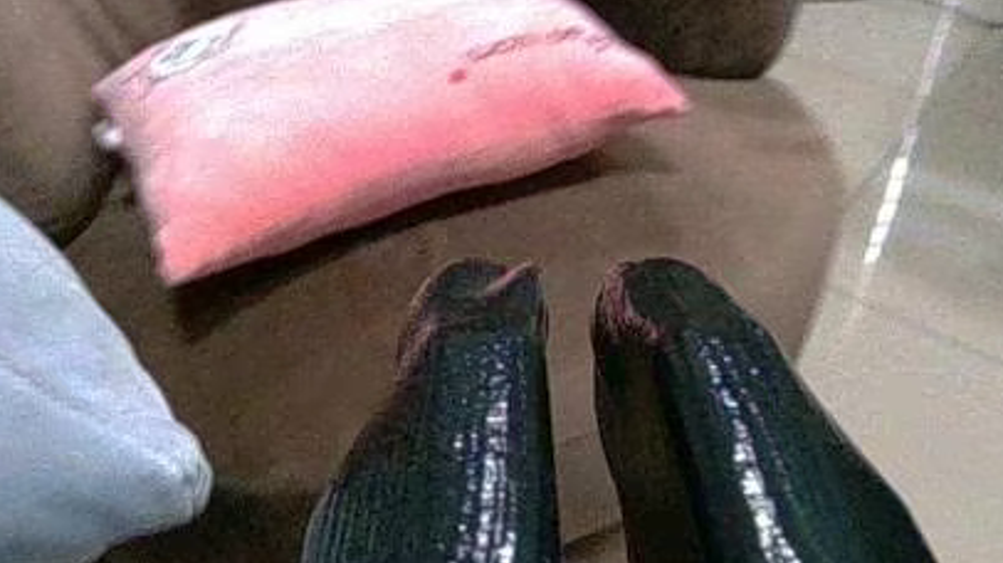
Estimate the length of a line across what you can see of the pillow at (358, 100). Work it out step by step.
Real size ~ 36.0 cm
Edge pixels: (135, 172), (601, 23)
Size in the image = sqrt((601 - 135)**2 + (172 - 23)**2) = 489 px
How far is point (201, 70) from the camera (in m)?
0.729
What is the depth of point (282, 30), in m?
0.748
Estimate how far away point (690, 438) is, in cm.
6.9
